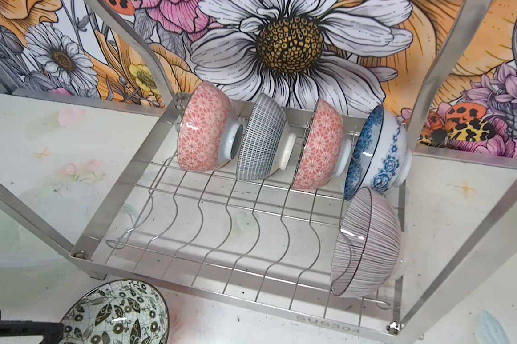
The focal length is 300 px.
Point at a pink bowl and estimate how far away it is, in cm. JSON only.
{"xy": [327, 148], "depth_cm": 34.5}
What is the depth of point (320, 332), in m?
0.350
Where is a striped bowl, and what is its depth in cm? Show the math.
Position in the image: (365, 258)
Edges: (356, 297), (380, 195)
Size in the image = sqrt((380 - 356)**2 + (297 - 195)**2) = 105 px
Actual size ~ 9.4 cm
Distance from the camera = focal length * actual size / size in the image = 300 * 9.4 / 105 = 26.9 cm
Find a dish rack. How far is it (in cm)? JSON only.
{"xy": [232, 241], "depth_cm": 41.7}
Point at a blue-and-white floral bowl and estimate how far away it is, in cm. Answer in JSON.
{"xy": [380, 163], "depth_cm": 32.7}
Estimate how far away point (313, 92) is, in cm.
49.5
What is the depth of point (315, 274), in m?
0.387
